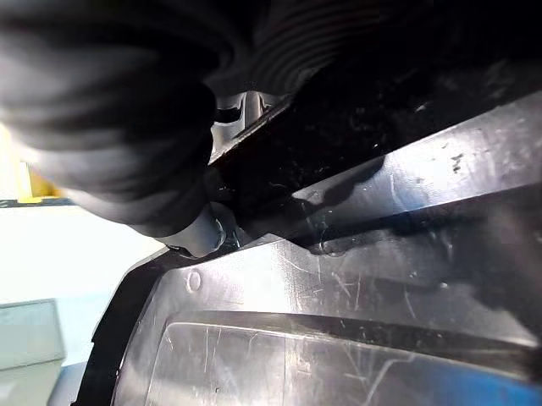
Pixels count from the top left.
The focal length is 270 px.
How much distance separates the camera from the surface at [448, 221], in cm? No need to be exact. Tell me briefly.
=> Relative to the camera, the surface at [448, 221] sits at a depth of 7cm.
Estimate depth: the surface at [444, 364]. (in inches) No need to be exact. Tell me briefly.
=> The z-distance from the camera to the surface at [444, 364] is 3in.
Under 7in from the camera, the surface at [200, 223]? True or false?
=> True.
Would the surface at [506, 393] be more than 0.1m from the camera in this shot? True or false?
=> False.
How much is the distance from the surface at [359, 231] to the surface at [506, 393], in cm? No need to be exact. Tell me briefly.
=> Measured in 3D, the distance from the surface at [359, 231] to the surface at [506, 393] is 5cm.
